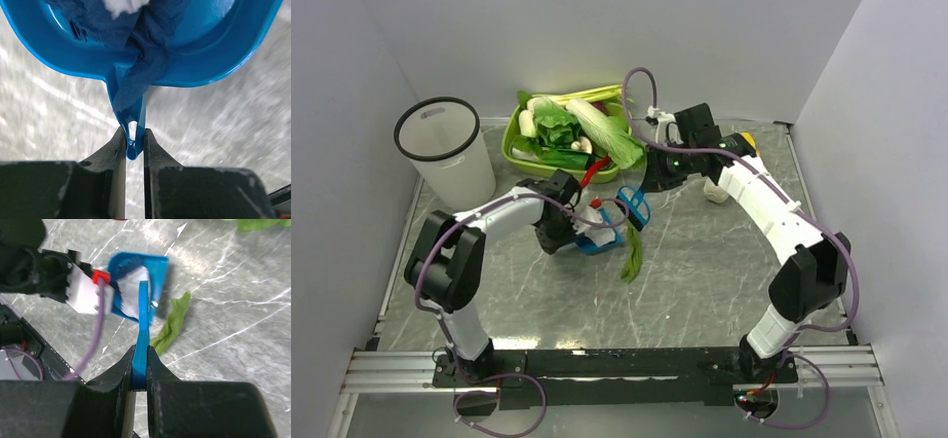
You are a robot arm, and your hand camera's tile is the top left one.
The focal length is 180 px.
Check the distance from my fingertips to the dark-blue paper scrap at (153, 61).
2.8 inches
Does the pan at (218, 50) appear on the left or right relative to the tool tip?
Right
